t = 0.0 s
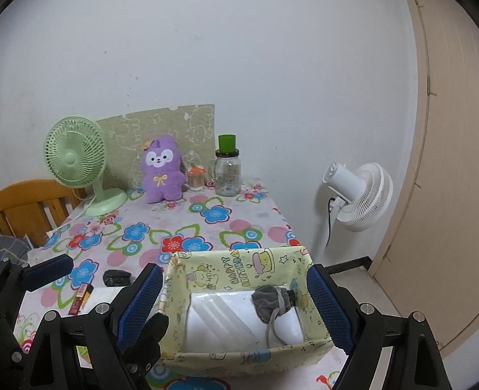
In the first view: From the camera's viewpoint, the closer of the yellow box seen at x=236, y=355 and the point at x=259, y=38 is the yellow box seen at x=236, y=355.
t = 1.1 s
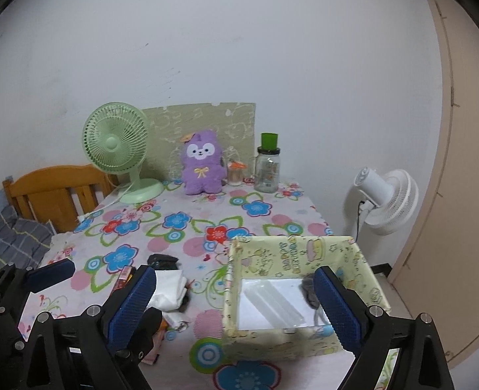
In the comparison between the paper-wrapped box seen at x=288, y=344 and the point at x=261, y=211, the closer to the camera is the paper-wrapped box seen at x=288, y=344.
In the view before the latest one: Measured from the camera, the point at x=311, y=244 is 100 cm away.
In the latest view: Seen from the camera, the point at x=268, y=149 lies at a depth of 60 cm.
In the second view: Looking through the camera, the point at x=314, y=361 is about 19 cm away.
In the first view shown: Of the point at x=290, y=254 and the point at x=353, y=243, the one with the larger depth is the point at x=353, y=243.
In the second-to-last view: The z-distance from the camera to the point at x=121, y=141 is 63 cm.
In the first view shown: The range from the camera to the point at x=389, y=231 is 100 cm.
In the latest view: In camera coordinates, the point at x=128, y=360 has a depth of 6 cm.
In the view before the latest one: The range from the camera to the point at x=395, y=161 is 86 cm.
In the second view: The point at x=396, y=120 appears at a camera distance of 69 cm.
